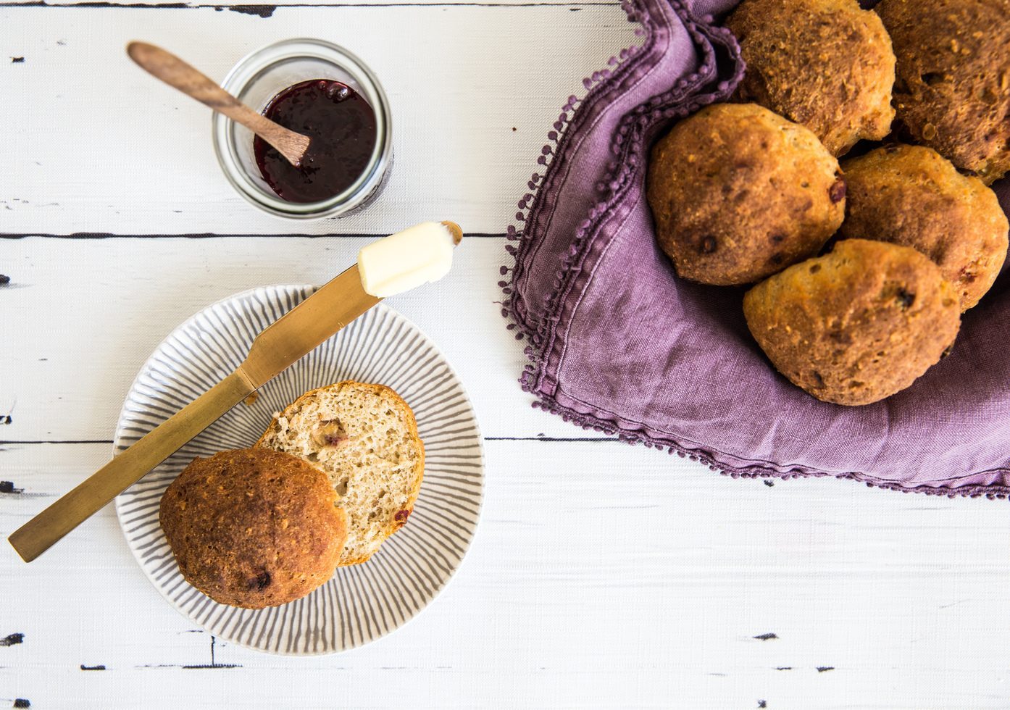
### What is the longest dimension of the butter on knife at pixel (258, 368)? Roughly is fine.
24 centimeters end to end.

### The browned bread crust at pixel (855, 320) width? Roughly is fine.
That'd be about 8 centimeters.

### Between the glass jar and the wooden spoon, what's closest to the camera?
The wooden spoon is nearer.

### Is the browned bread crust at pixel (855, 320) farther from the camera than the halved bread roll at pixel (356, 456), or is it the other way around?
the halved bread roll

